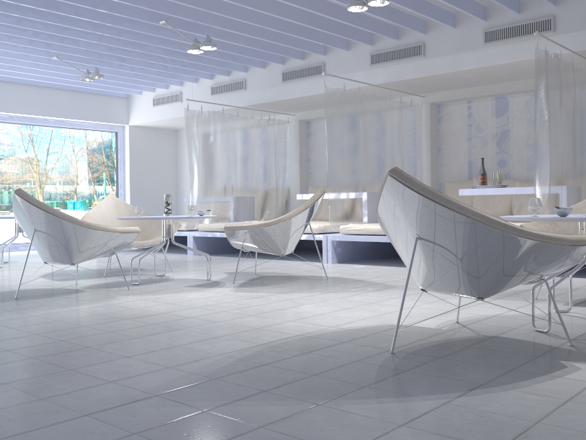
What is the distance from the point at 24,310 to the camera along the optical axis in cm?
387

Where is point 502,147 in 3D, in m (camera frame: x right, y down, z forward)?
(2.51, -0.87, 7.62)

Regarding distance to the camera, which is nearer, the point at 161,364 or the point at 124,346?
the point at 161,364

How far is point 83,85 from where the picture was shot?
962cm

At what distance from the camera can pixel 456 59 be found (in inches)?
263

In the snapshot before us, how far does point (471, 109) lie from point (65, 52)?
4945 mm

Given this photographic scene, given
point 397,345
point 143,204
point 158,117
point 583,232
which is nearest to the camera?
point 397,345

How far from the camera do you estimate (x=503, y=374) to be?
2.26 meters

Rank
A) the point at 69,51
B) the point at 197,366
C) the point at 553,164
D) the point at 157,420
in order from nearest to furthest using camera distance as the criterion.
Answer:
the point at 157,420, the point at 197,366, the point at 553,164, the point at 69,51

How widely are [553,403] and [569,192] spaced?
4.16 meters

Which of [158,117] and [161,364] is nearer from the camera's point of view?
[161,364]

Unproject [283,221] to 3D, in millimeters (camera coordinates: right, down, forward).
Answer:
(-74, 10, 4901)

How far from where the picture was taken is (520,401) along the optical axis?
1.95 m

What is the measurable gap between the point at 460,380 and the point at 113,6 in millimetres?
5126

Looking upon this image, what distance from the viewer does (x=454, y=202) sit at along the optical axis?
247cm

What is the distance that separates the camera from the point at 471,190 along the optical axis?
6.38 metres

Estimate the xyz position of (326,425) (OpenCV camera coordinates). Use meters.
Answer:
(0.09, 0.56, 1.77)

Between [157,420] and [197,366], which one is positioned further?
[197,366]

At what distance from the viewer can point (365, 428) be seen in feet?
5.70

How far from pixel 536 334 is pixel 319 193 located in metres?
2.52

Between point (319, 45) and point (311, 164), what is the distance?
2273mm

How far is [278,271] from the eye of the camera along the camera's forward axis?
19.4ft

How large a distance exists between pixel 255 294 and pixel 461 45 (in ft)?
12.5
